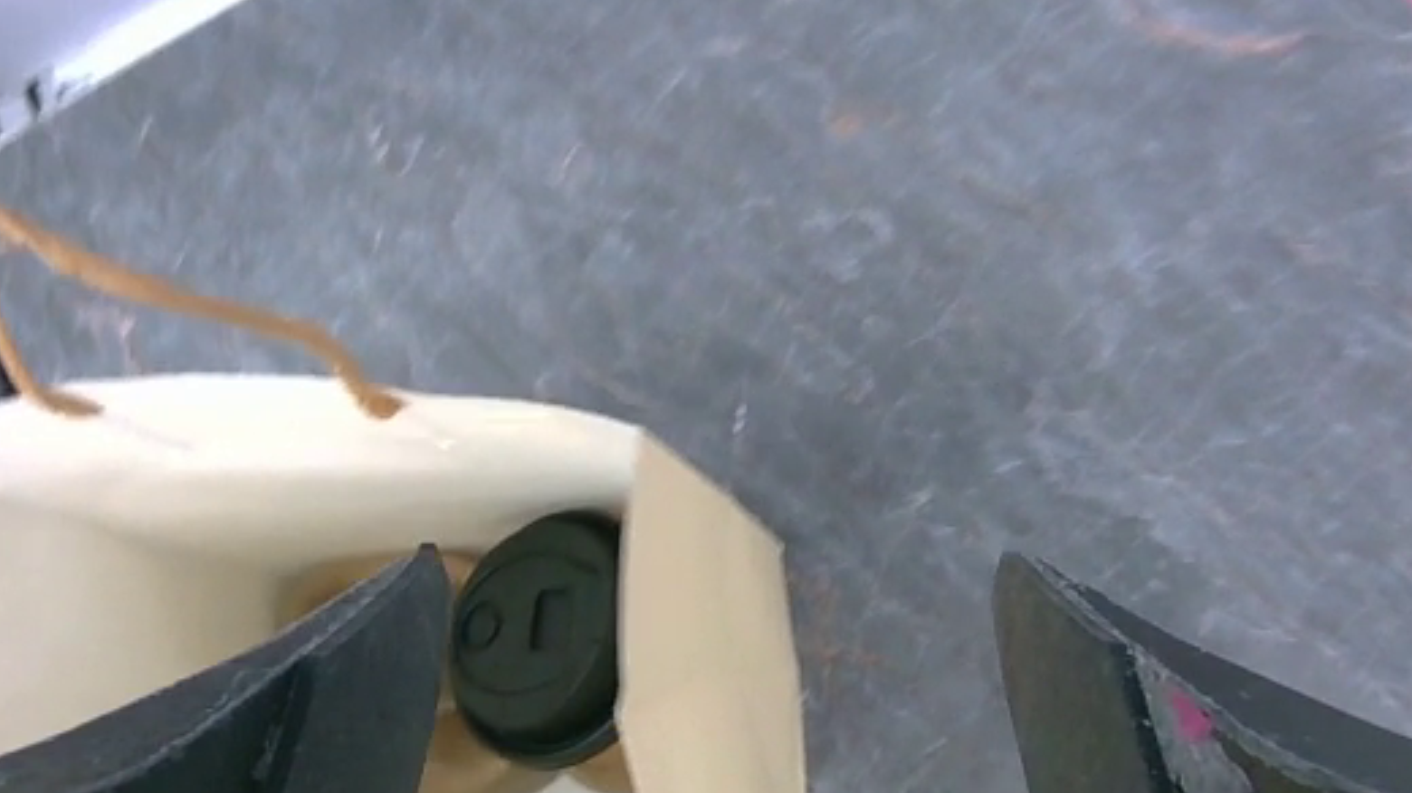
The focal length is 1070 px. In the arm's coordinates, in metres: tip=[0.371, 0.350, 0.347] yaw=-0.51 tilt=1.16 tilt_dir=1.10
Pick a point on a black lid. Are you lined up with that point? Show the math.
Black lid: pixel (541, 639)
Where the gripper would land, going straight down: (810, 693)
Error right in the picture ≈ -0.084 m
Error up in the picture ≈ 0.013 m
Picture right, in the arm's axes = (cos(yaw), sin(yaw)) = (cos(-0.51), sin(-0.51)) = (0.873, -0.488)
Picture up, in the arm's axes = (-sin(yaw), cos(yaw)) = (0.488, 0.873)
Move = error right · picture right + error up · picture up = -0.084 · (0.873, -0.488) + 0.013 · (0.488, 0.873) = (-0.067, 0.052) m
Goal = tip + move = (0.371, 0.350) + (-0.067, 0.052) = (0.304, 0.402) m
Distance to move = √((-0.067)² + 0.052²) = 0.085 m
Lined up (within 0.02 m)? 0.085 ≥ 0.02, so no
